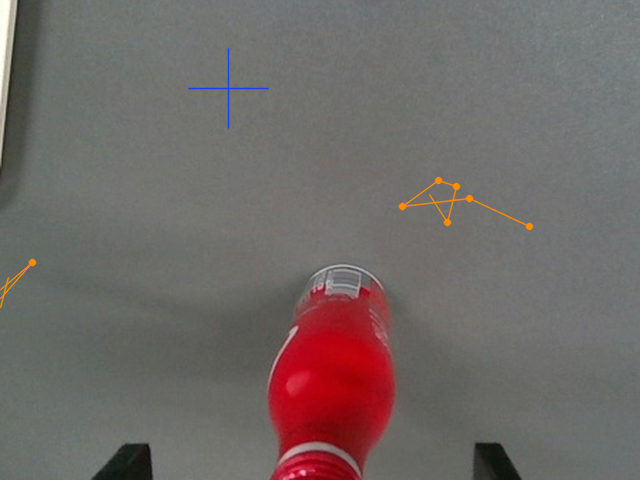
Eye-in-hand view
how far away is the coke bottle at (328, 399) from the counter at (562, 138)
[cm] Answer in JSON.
{"result_cm": 20.3}
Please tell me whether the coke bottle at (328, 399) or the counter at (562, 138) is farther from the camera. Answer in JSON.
{"result": "counter"}
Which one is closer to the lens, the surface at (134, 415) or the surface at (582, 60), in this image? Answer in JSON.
{"result": "surface at (582, 60)"}
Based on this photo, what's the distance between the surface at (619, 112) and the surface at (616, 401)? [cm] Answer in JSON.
{"result_cm": 17.5}
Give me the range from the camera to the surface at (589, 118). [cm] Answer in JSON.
{"result_cm": 29.5}
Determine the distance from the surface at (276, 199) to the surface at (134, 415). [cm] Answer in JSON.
{"result_cm": 16.9}
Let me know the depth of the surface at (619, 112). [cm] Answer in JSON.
{"result_cm": 29.3}
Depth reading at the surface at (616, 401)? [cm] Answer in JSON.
{"result_cm": 32.9}
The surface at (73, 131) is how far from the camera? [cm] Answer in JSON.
{"result_cm": 31.4}
